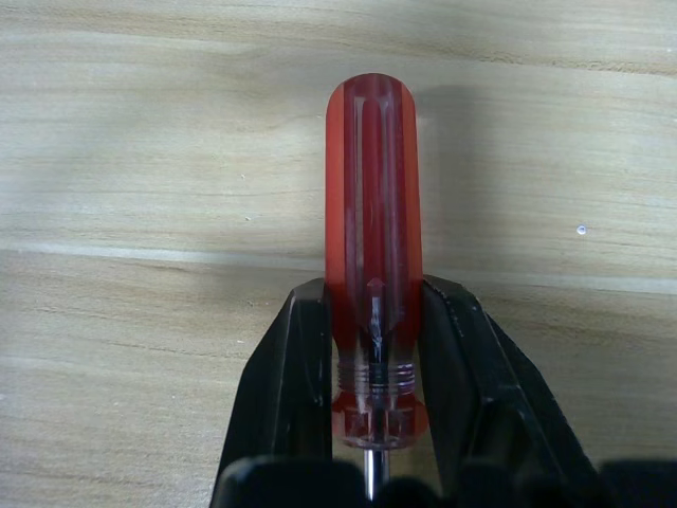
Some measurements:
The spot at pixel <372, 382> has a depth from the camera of 88 mm.
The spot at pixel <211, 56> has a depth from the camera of 136 mm.
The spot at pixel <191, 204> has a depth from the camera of 123 mm.
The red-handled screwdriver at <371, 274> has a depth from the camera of 89 mm.
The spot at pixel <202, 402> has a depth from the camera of 109 mm.
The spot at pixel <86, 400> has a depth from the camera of 107 mm.
